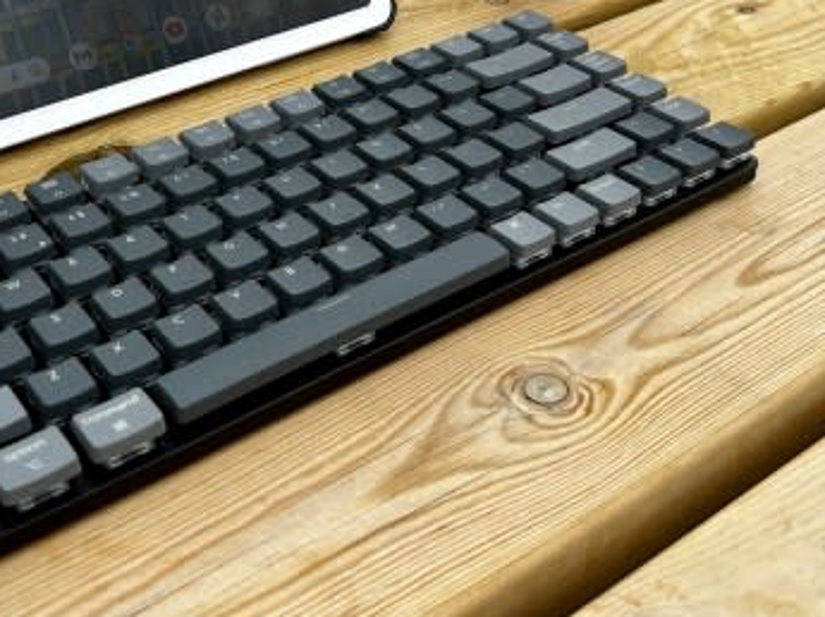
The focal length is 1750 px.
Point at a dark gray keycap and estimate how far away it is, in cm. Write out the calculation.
Pixel: (326, 328)
Opposite edges: (163, 405), (503, 247)
Span in the image = sqrt((503 - 163)**2 + (405 - 247)**2) = 375 px
Real span ~ 10.3 cm
Depth = focal length * real span / span in the image = 1750 * 10.3 / 375 = 48.1 cm
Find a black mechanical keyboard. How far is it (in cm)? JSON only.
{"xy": [221, 278], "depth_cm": 49.6}
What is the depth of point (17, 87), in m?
0.597
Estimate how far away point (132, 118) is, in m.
0.613
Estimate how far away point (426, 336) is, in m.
0.500
